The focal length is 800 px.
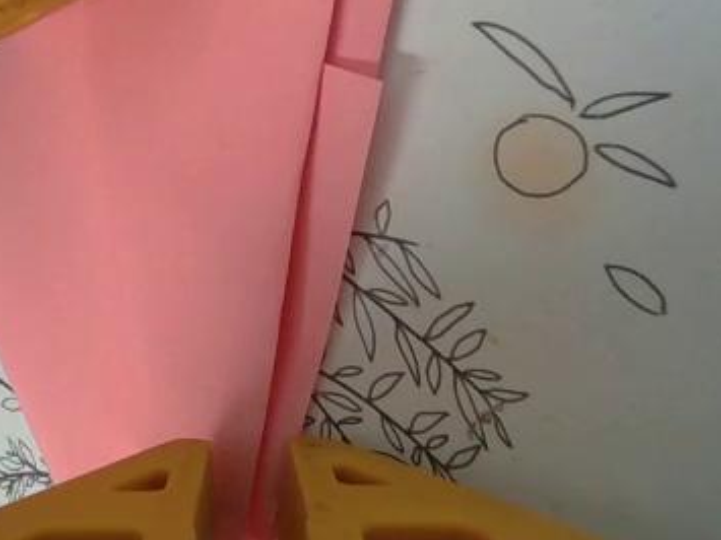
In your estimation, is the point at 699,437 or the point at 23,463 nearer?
the point at 699,437

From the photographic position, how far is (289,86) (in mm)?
83

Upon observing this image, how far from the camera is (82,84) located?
9.5 cm

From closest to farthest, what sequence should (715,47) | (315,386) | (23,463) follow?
(715,47) < (315,386) < (23,463)

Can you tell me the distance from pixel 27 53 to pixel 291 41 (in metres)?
0.040

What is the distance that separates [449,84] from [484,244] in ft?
0.053

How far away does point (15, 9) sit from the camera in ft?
0.257

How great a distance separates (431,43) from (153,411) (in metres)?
0.057

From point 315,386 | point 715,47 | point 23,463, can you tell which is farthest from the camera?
point 23,463

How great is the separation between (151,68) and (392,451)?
0.051 meters

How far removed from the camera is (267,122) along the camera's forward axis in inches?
3.33

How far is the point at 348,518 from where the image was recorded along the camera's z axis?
0.075m

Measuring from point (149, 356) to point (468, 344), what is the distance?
0.132 ft

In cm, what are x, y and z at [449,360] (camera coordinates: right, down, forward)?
(0.9, 0.9, 8.5)

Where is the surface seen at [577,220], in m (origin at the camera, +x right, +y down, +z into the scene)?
(0.020, -0.005, 0.077)

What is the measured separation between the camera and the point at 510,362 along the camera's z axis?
0.083m

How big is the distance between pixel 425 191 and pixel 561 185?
13mm

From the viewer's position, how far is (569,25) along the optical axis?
2.91 inches

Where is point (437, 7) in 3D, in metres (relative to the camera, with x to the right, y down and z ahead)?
(0.008, -0.026, 0.078)

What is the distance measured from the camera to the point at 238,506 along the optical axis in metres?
0.097

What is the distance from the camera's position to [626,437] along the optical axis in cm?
8.0

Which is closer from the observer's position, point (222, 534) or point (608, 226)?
point (608, 226)
